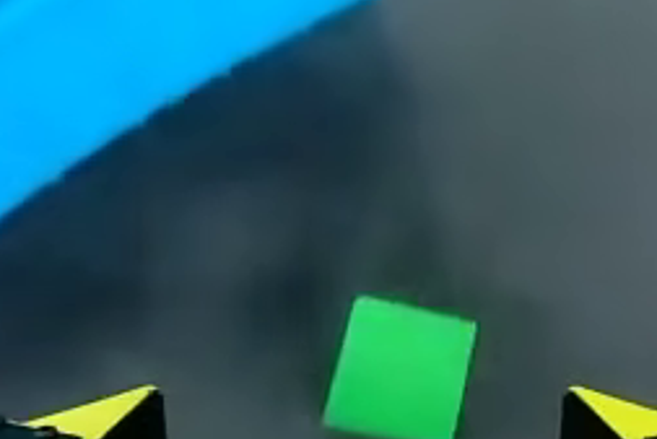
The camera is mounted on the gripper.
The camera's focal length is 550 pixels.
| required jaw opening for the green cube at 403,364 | 2.8cm |
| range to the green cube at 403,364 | 11.6cm |
